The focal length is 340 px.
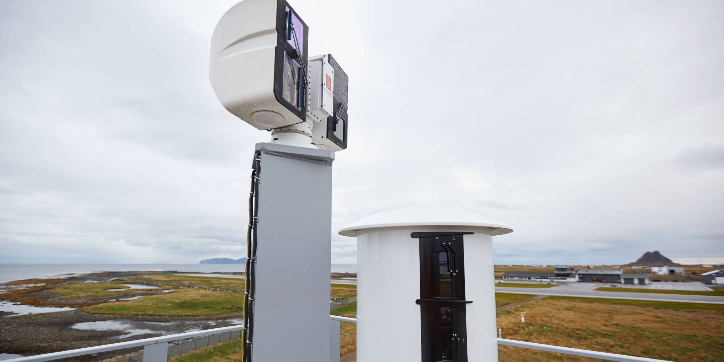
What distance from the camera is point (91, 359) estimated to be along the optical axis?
43.9 m

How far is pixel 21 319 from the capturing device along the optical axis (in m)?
53.2

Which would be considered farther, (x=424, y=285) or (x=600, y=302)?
(x=600, y=302)

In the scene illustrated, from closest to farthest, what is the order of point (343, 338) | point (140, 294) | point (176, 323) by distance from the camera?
point (343, 338)
point (176, 323)
point (140, 294)

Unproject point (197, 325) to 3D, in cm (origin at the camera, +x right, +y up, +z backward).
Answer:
(-2232, -1943, -4629)

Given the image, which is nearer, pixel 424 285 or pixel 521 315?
pixel 424 285

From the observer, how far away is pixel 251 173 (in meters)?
2.43

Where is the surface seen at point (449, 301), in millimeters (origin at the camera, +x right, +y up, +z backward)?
(612, -840, -2395)

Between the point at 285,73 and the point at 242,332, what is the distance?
6.01 feet

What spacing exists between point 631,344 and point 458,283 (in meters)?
56.4

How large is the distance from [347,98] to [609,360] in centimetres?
306

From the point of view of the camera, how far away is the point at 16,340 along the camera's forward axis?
138 feet

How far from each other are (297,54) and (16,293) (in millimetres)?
106639

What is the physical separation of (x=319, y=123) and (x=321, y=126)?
0.13 ft

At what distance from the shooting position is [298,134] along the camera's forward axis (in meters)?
2.73

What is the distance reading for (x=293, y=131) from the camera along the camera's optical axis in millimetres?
2723

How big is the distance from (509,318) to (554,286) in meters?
25.3

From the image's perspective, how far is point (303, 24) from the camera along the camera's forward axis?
2.70 meters

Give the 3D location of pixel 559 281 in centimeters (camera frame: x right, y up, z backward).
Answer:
(4151, -2116, -7231)

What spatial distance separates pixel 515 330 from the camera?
138 ft

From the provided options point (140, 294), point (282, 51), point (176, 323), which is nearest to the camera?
point (282, 51)

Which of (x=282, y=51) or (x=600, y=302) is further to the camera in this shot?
(x=600, y=302)

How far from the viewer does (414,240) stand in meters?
2.53
